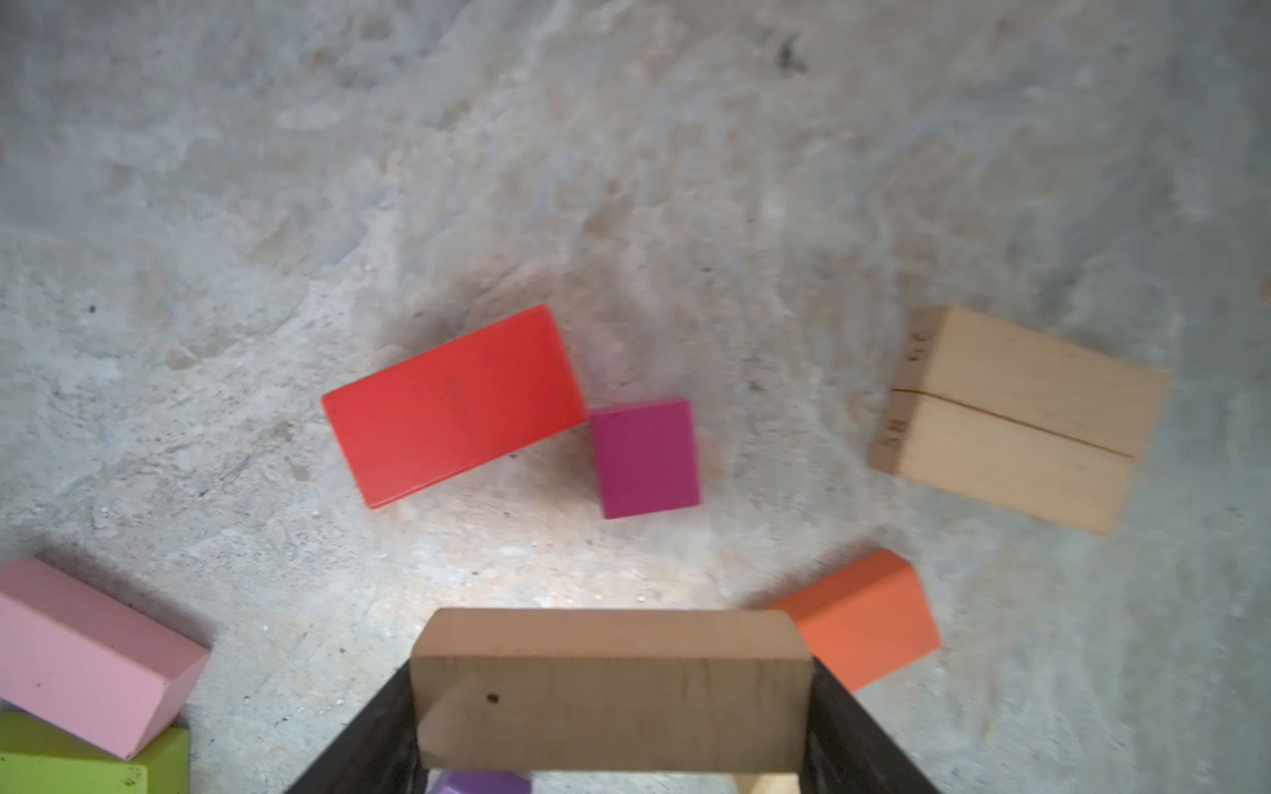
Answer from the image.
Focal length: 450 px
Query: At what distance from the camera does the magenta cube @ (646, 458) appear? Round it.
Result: 13 centimeters.
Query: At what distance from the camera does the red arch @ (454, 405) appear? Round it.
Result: 11 centimeters.
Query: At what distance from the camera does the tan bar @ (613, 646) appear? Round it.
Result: 8 centimeters.
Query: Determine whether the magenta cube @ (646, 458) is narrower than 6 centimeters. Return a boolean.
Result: True
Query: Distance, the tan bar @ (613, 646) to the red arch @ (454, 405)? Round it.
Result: 6 centimeters.
